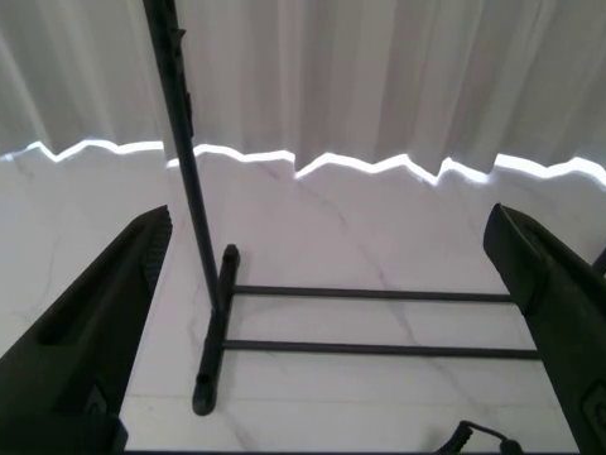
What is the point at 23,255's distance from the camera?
1011mm

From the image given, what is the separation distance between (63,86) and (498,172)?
139.1 cm

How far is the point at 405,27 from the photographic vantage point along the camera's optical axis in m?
1.064

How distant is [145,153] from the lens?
1334 millimetres

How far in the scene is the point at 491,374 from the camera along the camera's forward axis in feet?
2.688

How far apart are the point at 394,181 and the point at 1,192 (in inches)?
46.64

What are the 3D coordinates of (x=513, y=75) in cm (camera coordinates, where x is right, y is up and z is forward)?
(57.9, 41.8, 111.9)

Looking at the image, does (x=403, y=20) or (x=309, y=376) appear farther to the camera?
(x=403, y=20)

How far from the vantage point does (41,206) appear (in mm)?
1143

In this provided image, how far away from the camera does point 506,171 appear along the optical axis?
4.386 feet

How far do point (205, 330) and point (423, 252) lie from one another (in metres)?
0.583

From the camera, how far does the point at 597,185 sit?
1.313 meters

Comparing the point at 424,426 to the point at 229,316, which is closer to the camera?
the point at 424,426

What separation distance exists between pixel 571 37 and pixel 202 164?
3.559 ft

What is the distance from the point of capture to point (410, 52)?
1109mm

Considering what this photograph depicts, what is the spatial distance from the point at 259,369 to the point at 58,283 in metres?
0.530

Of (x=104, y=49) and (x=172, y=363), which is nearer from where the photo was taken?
(x=172, y=363)

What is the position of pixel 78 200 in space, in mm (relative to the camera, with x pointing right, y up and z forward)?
(-648, 79, 1171)

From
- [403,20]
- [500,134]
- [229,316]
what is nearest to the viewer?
[229,316]

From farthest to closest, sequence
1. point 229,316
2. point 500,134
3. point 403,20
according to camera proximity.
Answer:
1. point 500,134
2. point 403,20
3. point 229,316

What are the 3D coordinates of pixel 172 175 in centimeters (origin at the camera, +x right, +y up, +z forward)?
(-39.8, 16.2, 125.0)

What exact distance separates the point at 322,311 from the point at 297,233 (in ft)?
0.858

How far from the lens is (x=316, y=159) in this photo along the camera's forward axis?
1324mm
